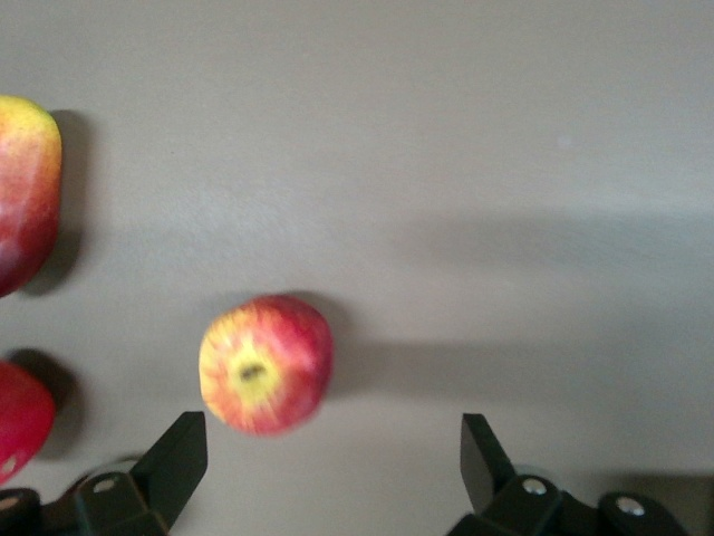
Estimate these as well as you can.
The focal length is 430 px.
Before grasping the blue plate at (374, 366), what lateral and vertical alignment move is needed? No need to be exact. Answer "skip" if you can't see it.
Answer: skip
How much should the hand move up or down, in its own frame, to line up with the mango at (25, 190)? No need to be exact. Answer "skip" if you can't see it.
Answer: up 10cm
Where in the image can you see any fruit? Answer "skip" if you can't see it.
Answer: (19, 419)
